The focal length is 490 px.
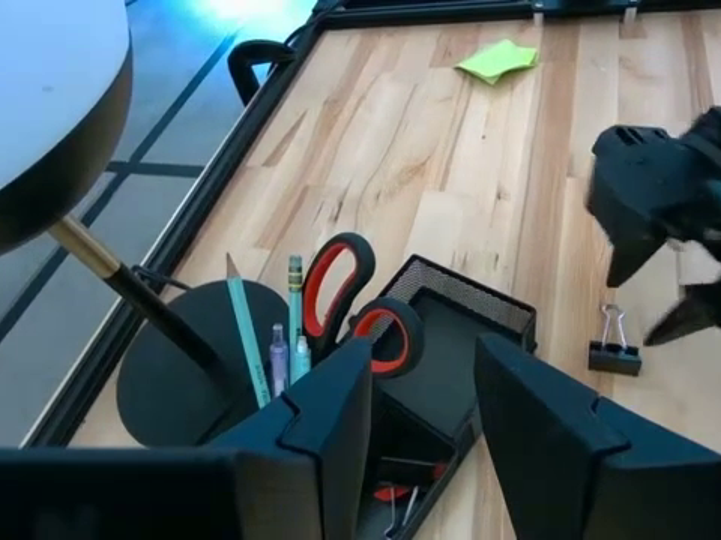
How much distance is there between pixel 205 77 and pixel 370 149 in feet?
7.474

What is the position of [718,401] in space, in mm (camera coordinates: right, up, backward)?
(233, -85, -302)

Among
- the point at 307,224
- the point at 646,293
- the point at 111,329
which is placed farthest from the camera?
the point at 307,224

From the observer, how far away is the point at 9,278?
187.1 cm

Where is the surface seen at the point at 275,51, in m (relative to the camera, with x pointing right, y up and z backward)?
(-0.111, 0.288, -0.647)

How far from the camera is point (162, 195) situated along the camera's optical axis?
6.453 feet

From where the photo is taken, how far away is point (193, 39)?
2802mm

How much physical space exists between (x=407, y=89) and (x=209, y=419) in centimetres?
43.7

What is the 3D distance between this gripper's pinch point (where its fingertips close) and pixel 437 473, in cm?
22.4

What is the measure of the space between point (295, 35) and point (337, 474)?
736 millimetres

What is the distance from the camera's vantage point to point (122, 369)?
0.394 meters

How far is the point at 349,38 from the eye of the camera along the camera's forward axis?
27.53 inches

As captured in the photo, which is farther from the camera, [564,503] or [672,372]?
[672,372]

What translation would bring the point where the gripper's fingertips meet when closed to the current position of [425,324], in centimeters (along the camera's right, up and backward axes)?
(3.7, -2.3, -27.3)

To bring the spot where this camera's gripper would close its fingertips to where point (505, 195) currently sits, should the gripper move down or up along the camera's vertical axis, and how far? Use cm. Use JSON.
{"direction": "up", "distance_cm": 9.0}

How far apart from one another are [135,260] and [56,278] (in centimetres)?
31.6

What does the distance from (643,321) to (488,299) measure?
0.116m

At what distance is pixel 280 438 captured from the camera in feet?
0.204

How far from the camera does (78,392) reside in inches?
15.88

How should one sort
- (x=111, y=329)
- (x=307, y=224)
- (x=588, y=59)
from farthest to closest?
(x=588, y=59) → (x=307, y=224) → (x=111, y=329)

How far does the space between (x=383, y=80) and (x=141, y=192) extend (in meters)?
1.676

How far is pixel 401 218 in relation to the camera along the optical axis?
1.523 ft

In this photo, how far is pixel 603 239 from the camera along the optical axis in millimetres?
397

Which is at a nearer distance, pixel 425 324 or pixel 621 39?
pixel 425 324

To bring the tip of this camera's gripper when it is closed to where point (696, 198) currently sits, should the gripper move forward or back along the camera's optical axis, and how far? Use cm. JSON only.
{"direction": "forward", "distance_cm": 11.3}

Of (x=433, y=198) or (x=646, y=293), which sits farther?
(x=433, y=198)

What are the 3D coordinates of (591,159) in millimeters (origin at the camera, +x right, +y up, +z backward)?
(220, 105, -454)
